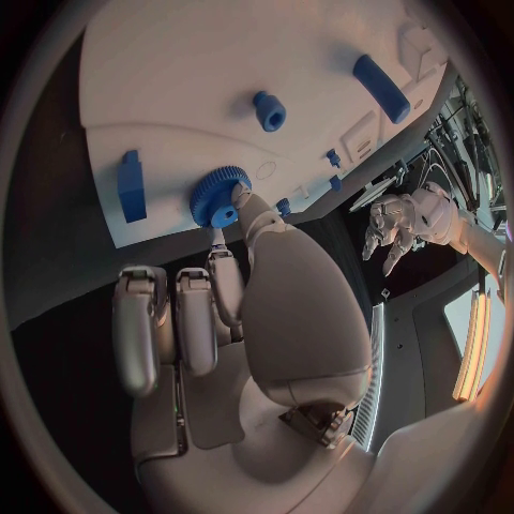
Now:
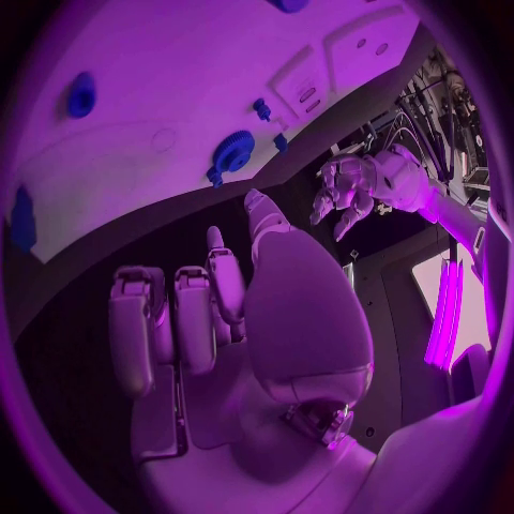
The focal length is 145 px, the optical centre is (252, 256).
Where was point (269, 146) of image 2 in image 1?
[324, 184]
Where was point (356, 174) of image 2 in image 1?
[397, 213]
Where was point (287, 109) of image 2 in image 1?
[346, 156]
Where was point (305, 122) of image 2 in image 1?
[355, 165]
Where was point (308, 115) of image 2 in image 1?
[360, 160]
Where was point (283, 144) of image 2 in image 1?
[338, 184]
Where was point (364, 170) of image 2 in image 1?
[404, 210]
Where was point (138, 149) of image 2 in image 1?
[247, 171]
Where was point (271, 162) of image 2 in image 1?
[321, 198]
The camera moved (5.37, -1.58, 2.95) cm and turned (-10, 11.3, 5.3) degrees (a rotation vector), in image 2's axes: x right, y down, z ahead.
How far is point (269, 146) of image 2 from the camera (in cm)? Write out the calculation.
Match in image 1: (324, 184)
Lens distortion: too large to triangulate
Depth: about 22.8 cm
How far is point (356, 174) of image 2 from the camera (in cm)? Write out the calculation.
Match in image 1: (397, 213)
Lens distortion: too large to triangulate
Depth: about 20.1 cm
